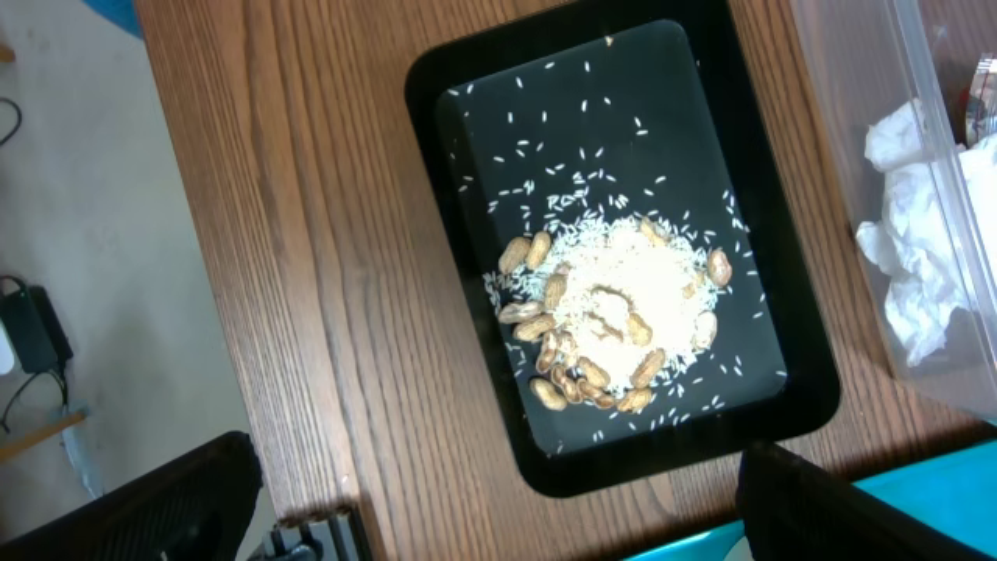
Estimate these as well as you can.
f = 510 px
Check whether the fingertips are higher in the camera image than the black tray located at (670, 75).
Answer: Nope.
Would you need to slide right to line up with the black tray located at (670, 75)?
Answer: yep
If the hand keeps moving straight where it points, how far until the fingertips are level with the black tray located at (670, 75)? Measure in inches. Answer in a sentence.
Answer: Along the tool axis, the black tray located at (670, 75) sits beyond the tool tip by 10.6 inches.
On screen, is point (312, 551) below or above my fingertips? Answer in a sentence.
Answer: Point (312, 551) appears below the fingertips in the picture.
